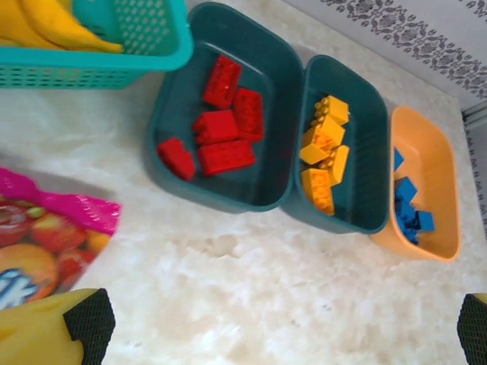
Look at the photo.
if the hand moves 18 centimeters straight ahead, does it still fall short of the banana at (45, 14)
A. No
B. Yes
B
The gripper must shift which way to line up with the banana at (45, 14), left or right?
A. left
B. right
A
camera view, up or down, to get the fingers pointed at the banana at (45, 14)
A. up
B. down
A
